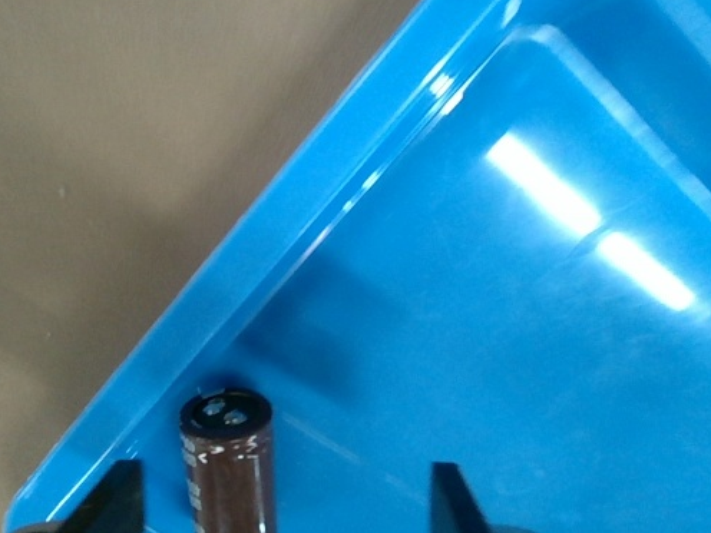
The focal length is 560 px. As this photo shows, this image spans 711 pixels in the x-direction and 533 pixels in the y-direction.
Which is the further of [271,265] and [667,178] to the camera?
[667,178]

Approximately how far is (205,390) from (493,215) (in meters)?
0.108

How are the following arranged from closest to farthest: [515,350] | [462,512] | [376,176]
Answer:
[462,512] → [376,176] → [515,350]

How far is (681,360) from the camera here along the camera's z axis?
190 mm

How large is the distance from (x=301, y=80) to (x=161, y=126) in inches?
1.68

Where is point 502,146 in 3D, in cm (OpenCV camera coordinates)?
(4.2, -3.4, 16.4)

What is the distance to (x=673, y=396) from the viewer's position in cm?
19.5

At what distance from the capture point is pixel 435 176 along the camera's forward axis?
165 millimetres

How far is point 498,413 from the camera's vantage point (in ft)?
0.632

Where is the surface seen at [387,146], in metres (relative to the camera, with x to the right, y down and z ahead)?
(0.008, -0.029, 0.138)

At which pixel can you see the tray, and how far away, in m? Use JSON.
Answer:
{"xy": [546, 311], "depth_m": 0.181}

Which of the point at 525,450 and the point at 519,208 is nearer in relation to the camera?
the point at 519,208

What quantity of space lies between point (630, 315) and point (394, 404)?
0.082 m

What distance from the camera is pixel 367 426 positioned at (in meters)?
0.192

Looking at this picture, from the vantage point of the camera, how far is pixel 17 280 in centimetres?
17.1

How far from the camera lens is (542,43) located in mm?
155

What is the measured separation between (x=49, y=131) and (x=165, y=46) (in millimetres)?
43

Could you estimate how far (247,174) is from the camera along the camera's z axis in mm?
165

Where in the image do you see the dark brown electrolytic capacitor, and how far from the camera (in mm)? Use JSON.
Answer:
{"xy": [228, 489], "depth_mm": 164}
